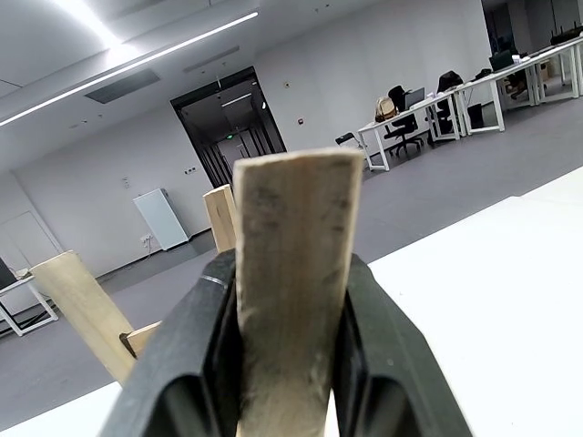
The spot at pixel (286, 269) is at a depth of 6 cm.
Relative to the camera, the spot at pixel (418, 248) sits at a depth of 46 cm.
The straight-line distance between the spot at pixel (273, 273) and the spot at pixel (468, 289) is 35 cm.
